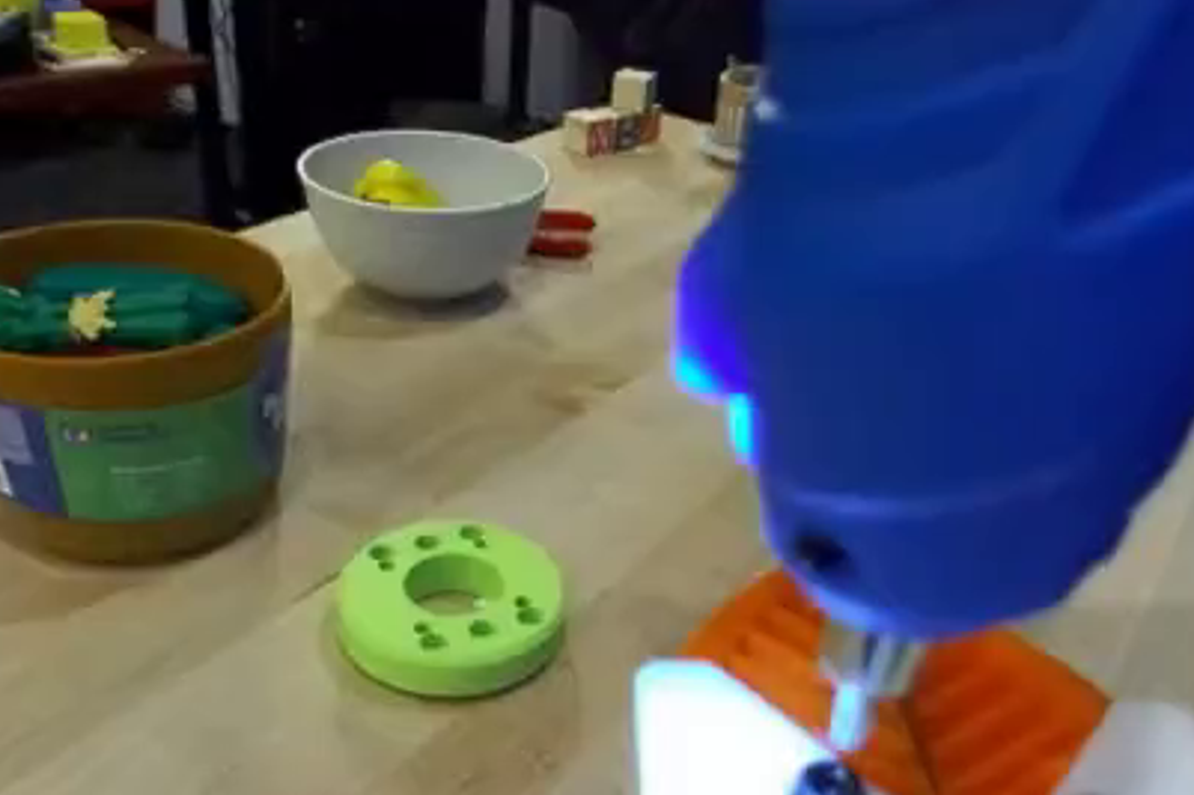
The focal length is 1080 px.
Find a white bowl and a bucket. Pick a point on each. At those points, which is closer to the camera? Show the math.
White bowl: pixel (430, 254), depth ≈ 62.0 cm
Bucket: pixel (120, 445), depth ≈ 40.1 cm
Comparison: 40.1 < 62.0
Closer to the camera: bucket
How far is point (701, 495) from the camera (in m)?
0.521
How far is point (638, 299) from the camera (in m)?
0.701
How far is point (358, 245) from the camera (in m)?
0.622
